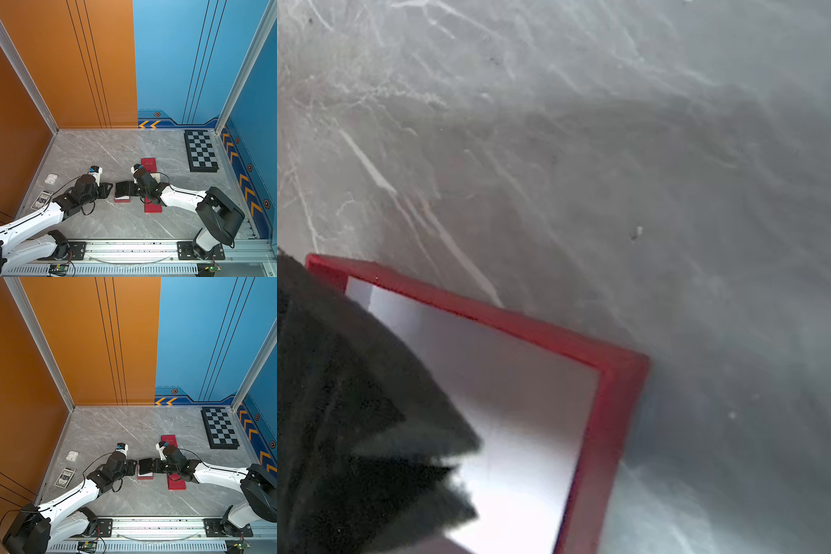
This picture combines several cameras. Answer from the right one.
If you stretched a string from pixel (817, 410) straight to pixel (642, 265), how long would it be? 0.041 metres
Give me the depth of pixel (760, 303). 0.157 metres
Let me know the depth of pixel (817, 410). 0.153 metres
